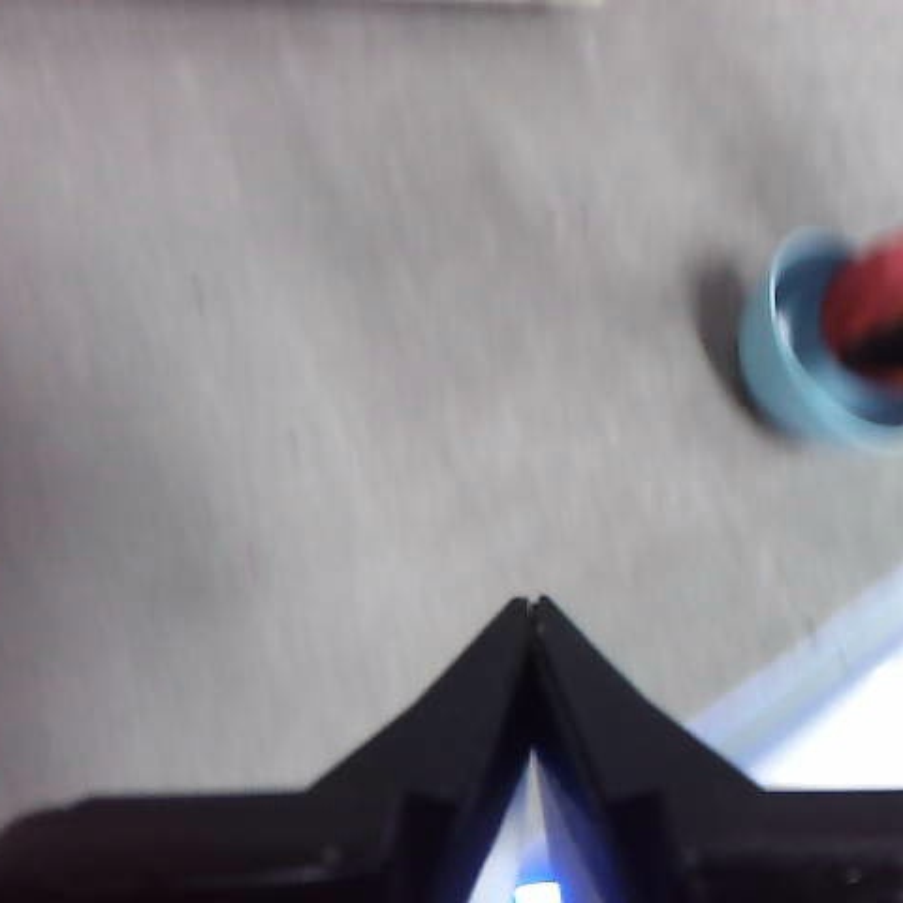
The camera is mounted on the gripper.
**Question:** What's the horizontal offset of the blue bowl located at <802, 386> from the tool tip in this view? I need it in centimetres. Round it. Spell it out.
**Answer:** Right by fourteen centimetres.

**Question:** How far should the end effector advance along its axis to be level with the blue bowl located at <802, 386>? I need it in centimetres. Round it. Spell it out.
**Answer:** Thirty-two centimetres.

